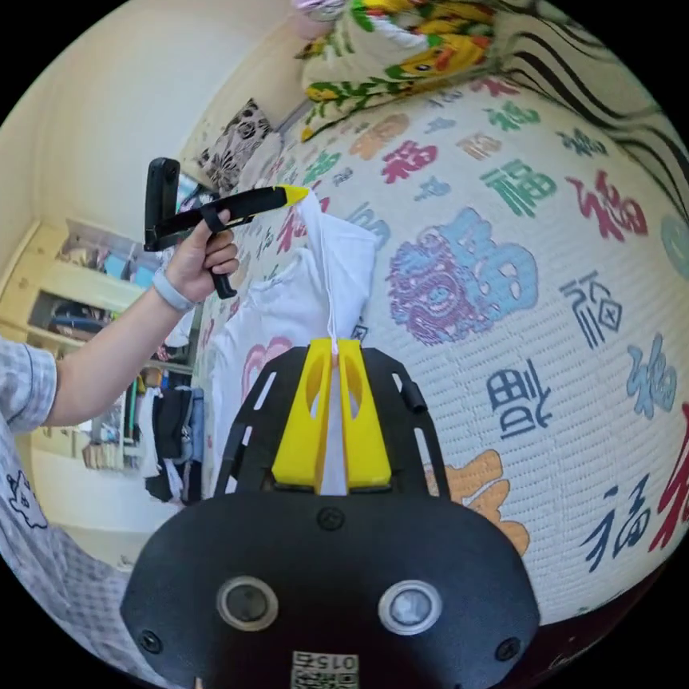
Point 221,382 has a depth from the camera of 62.7 centimetres.
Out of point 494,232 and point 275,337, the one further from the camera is point 275,337.
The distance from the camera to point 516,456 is 15.9 centimetres.
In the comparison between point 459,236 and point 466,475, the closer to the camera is point 466,475.
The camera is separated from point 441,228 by 26.2 centimetres.
